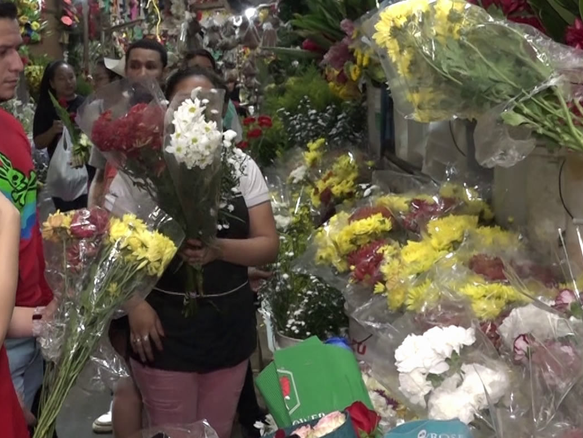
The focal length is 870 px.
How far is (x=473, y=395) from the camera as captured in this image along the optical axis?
4.53 feet

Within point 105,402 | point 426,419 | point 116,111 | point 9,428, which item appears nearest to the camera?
point 426,419

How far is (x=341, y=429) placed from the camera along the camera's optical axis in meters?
1.18

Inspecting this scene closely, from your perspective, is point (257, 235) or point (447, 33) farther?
point (257, 235)

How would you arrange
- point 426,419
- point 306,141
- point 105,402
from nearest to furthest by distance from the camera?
point 426,419
point 306,141
point 105,402

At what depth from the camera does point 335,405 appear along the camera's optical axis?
1.41 meters

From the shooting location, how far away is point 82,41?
355 inches

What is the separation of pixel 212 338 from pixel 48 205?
2229 mm

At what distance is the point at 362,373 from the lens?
173cm

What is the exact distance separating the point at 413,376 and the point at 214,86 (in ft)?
4.81

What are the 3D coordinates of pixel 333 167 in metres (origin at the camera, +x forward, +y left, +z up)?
(3.02, -0.14, 0.18)

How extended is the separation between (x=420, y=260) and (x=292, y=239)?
1180 millimetres

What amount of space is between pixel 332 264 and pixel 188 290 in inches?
17.3

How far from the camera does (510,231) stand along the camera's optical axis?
6.26 feet

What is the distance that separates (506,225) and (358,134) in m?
1.44

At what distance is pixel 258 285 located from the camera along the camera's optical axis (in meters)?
3.31

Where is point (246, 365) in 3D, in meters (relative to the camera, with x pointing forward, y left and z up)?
(2.62, 0.14, -0.44)

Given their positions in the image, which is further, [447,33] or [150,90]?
[150,90]

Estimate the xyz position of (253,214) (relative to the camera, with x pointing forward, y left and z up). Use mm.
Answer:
(2495, 110, 14)

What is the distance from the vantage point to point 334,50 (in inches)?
106

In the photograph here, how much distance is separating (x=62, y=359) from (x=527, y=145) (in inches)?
36.0

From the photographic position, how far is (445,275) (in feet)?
5.41
